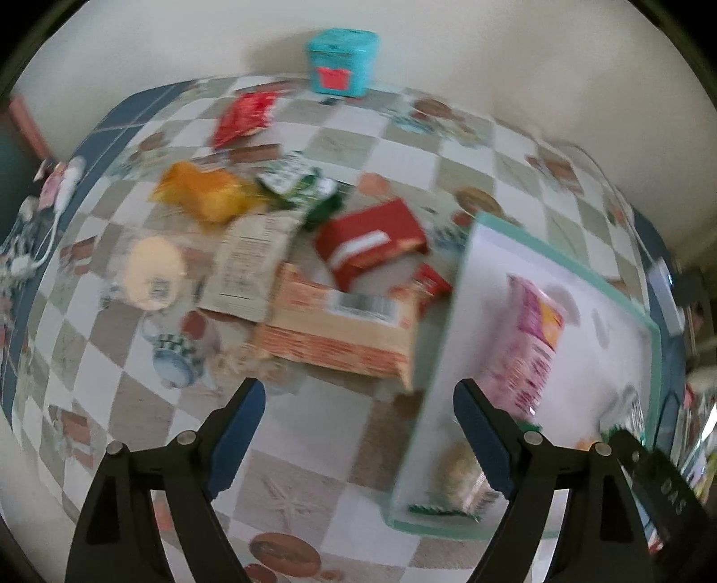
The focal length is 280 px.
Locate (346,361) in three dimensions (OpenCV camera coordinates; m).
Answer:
(-0.006, 0.029, 0.152)

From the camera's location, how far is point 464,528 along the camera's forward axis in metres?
0.14

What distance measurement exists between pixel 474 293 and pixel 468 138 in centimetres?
21.3

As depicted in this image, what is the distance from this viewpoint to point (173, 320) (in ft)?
0.59

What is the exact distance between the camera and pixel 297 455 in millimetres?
158

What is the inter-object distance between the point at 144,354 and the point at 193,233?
112mm

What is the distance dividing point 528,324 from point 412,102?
31.5cm

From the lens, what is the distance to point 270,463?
0.508ft

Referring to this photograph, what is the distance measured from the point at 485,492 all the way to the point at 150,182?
16.57 inches

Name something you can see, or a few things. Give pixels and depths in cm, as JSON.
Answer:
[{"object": "checked tablecloth", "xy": [314, 471], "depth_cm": 15.5}, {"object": "orange box", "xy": [341, 332], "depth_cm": 14.6}, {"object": "yellow bag", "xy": [206, 193], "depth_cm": 17.5}, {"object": "red box", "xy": [372, 242], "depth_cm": 18.1}]

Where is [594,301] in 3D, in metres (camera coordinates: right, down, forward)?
(0.243, -0.007, 0.204)

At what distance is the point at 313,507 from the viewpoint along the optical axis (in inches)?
5.75

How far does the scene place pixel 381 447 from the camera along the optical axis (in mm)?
163

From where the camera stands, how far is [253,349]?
0.585 feet

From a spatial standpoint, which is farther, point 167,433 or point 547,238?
point 547,238

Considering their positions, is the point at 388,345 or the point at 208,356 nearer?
the point at 388,345

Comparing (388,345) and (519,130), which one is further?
(519,130)

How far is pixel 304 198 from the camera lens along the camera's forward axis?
19.2 centimetres
